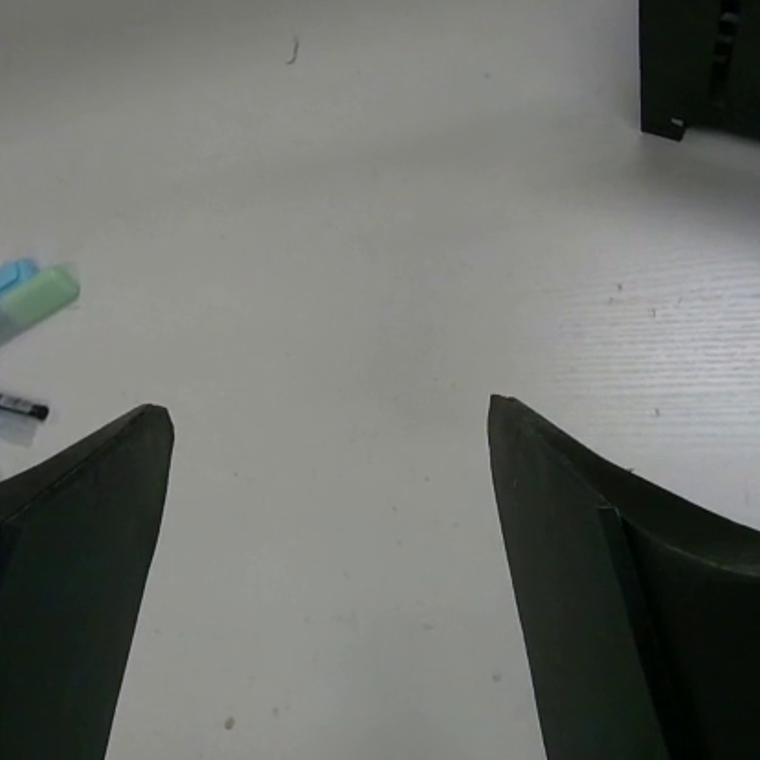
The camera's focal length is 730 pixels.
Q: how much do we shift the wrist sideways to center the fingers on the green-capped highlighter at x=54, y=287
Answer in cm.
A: Compared with the fingertips, the green-capped highlighter at x=54, y=287 sits off to the side by 17.4 cm to the left.
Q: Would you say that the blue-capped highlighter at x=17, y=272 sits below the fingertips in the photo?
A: No.
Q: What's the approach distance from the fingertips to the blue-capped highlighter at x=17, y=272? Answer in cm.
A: The gripper's remaining advance to be level with the blue-capped highlighter at x=17, y=272 is 23.4 cm.
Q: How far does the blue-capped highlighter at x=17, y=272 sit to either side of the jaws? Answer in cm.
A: I need to move sideways to line up with the blue-capped highlighter at x=17, y=272, and the move is 20.4 cm to the left.
